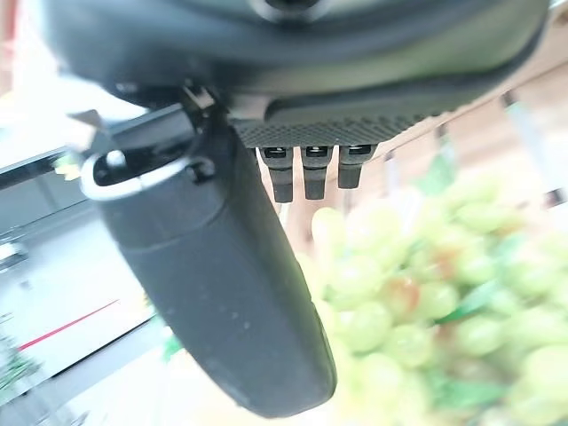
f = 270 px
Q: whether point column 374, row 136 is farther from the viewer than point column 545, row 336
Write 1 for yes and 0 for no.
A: 0
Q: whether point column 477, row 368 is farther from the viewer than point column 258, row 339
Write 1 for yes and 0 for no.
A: 1
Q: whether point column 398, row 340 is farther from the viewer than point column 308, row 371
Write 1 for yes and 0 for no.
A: 1
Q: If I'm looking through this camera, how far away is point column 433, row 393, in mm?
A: It's roughly 146 mm from the lens.
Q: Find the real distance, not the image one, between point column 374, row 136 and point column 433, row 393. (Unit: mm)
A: Approximately 149 mm.
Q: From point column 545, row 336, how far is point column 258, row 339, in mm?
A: About 157 mm.
